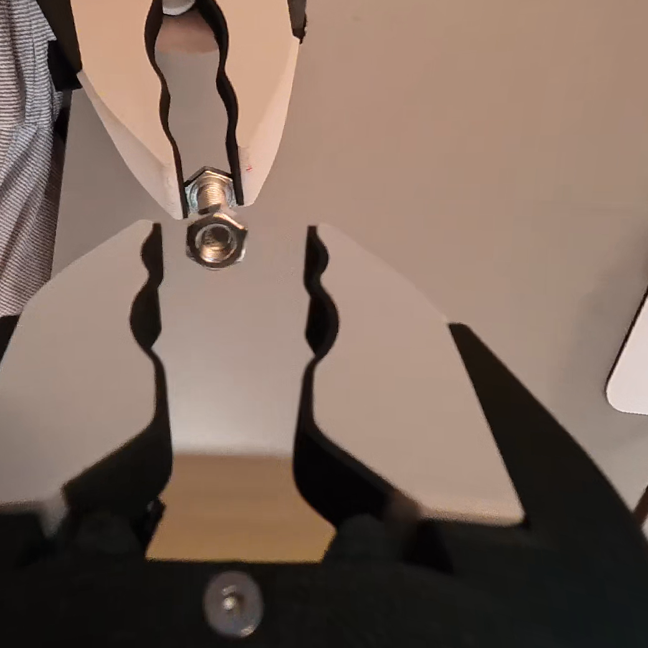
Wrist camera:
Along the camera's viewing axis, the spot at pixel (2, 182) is 0.355 metres out.
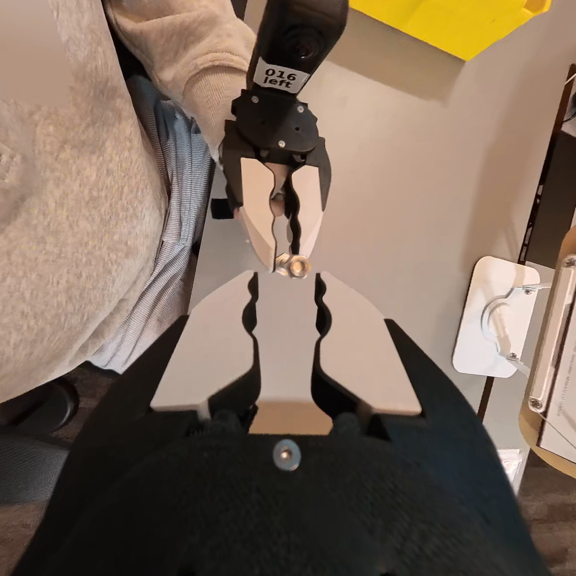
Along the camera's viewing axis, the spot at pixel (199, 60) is 0.240 metres out.
